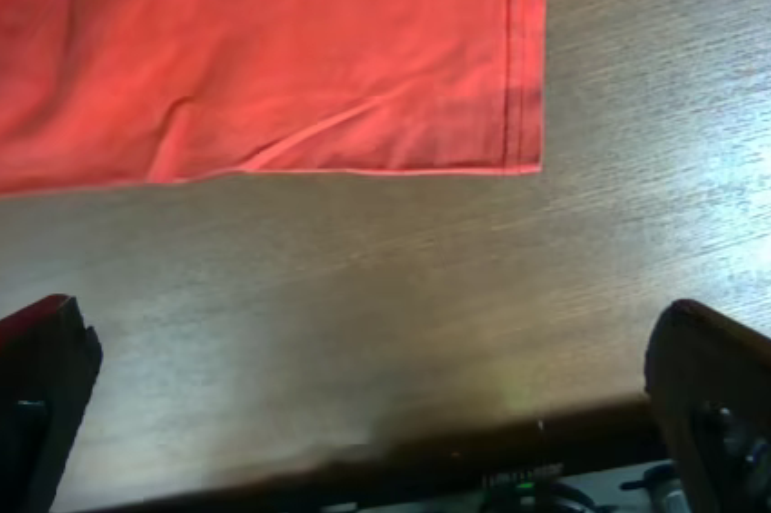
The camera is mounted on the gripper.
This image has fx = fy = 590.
What two moves in the plane perpendicular to the gripper's axis would put the TCP in line with the cloth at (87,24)? -> Left 0.129 metres, up 0.029 metres
How far ahead of your fingertips is the cloth, counting only the way the gripper faces? -> 0.199 metres
